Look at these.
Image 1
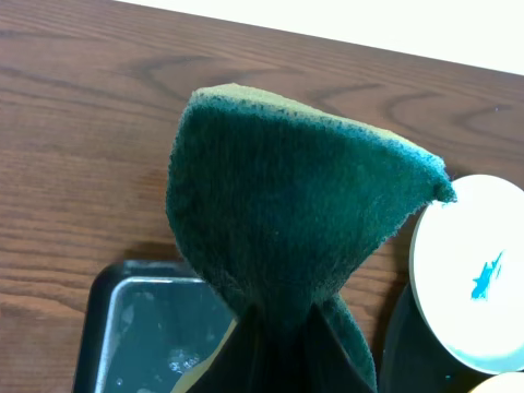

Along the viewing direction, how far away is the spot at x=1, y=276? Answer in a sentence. From the viewpoint of this photo, the spot at x=1, y=276 is 29.0 centimeters away.
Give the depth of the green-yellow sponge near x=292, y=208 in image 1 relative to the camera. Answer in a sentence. The picture puts the green-yellow sponge near x=292, y=208 in image 1 at a depth of 7.8 centimeters.
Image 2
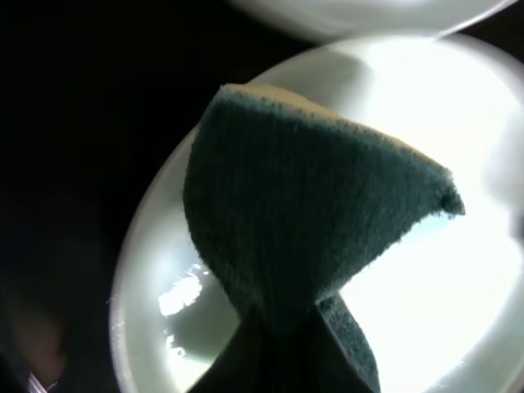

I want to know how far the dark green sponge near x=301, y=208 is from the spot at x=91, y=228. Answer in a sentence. The vector from the dark green sponge near x=301, y=208 to the spot at x=91, y=228 has a length of 7.4 centimeters.
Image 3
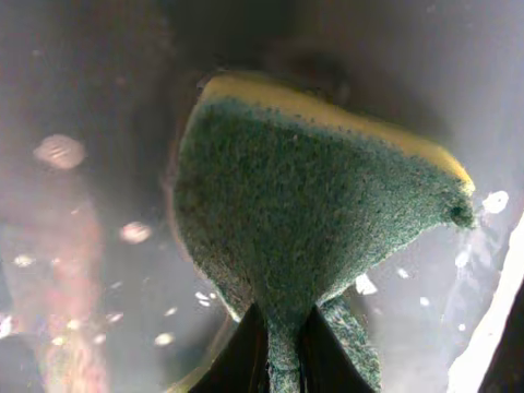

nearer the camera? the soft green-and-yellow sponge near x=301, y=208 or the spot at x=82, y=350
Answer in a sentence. Comparing the soft green-and-yellow sponge near x=301, y=208 and the spot at x=82, y=350, the smaller distance from the camera belongs to the soft green-and-yellow sponge near x=301, y=208.
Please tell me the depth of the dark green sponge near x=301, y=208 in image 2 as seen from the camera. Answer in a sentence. The z-distance from the camera to the dark green sponge near x=301, y=208 in image 2 is 8.8 centimeters.
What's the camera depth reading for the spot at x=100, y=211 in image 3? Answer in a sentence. From the lens, the spot at x=100, y=211 in image 3 is about 9.4 centimeters away.
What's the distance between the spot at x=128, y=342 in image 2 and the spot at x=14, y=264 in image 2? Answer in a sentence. The 3D distance between the spot at x=128, y=342 in image 2 and the spot at x=14, y=264 in image 2 comes to 4.6 centimeters.
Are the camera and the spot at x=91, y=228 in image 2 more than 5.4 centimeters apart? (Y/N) Y
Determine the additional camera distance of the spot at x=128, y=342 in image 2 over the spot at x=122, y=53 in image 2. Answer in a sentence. Depth-wise, the spot at x=128, y=342 in image 2 exceeds the spot at x=122, y=53 in image 2 by 2.1 centimeters.
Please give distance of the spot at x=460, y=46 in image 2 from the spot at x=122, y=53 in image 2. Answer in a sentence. Measured in 3D, the distance from the spot at x=460, y=46 in image 2 to the spot at x=122, y=53 in image 2 is 12.4 centimeters.
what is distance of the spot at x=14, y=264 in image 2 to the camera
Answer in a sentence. The distance from the camera to the spot at x=14, y=264 in image 2 is 11.6 centimeters.
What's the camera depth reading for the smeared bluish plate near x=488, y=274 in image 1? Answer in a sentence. The distance from the camera to the smeared bluish plate near x=488, y=274 in image 1 is 33.7 centimeters.
